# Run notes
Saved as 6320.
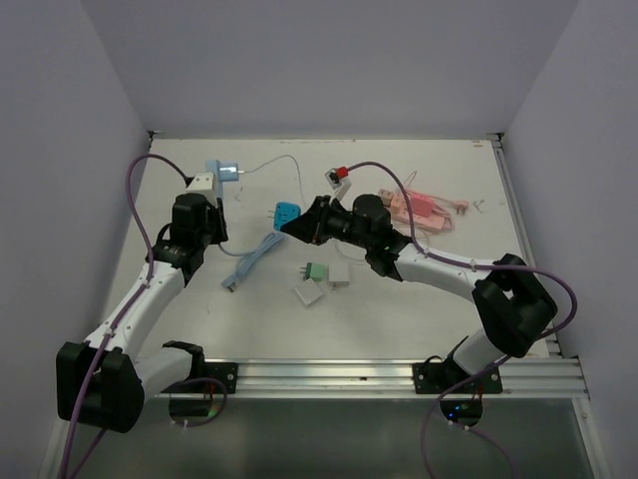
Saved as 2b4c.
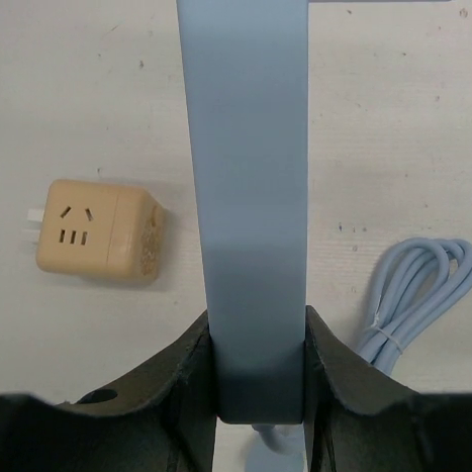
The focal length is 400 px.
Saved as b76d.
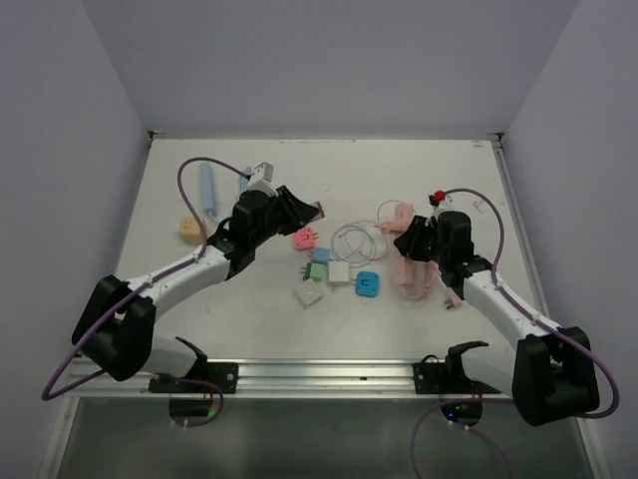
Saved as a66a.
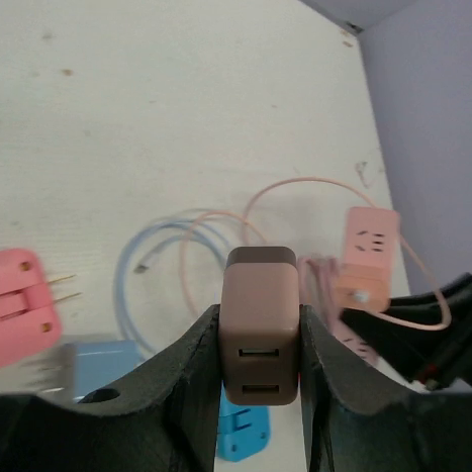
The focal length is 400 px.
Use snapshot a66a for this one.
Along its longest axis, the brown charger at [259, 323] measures 5.5 centimetres.
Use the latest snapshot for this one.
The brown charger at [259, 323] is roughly 2.5 centimetres across.
